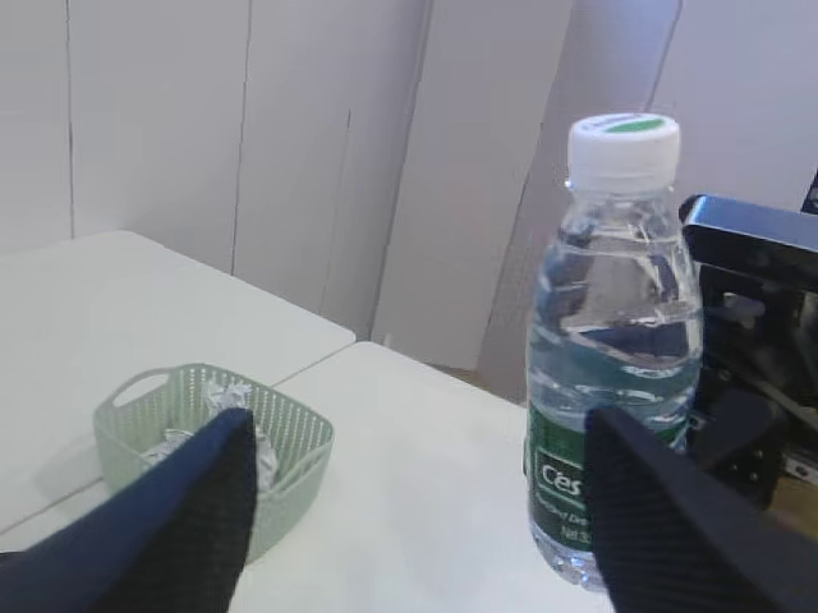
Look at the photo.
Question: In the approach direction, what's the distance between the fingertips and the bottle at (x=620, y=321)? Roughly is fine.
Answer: Looking down the gripper's axis, the fingertips are behind the bottle at (x=620, y=321) by 8 centimeters.

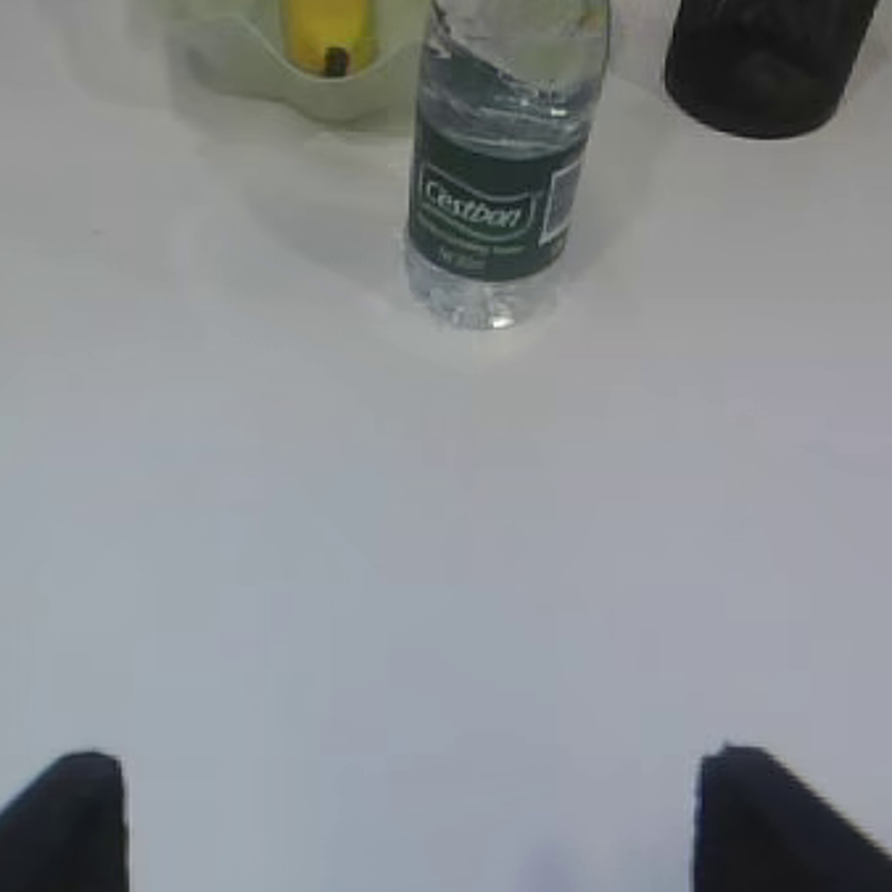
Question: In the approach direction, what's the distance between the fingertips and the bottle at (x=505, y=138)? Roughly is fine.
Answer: Looking down the gripper's axis, the fingertips are behind the bottle at (x=505, y=138) by 33 centimeters.

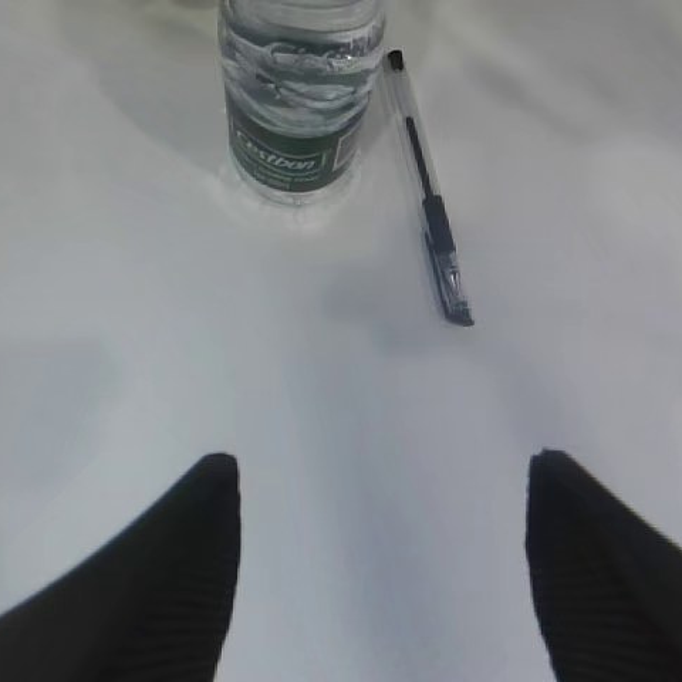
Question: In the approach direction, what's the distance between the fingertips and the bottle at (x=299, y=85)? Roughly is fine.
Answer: Looking down the gripper's axis, the fingertips are behind the bottle at (x=299, y=85) by 16 centimeters.

